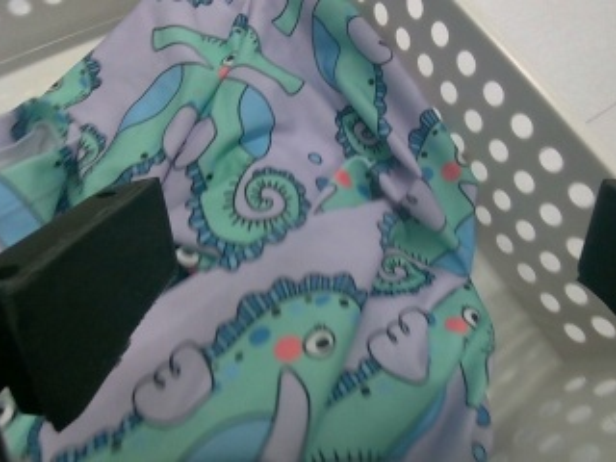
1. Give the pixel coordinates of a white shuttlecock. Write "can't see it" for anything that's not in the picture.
can't see it
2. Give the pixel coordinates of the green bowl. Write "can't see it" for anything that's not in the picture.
can't see it
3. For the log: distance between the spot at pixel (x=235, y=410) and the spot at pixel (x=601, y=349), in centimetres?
13.3 cm
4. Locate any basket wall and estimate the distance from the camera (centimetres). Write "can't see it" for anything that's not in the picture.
(x=516, y=193), 15.0 cm
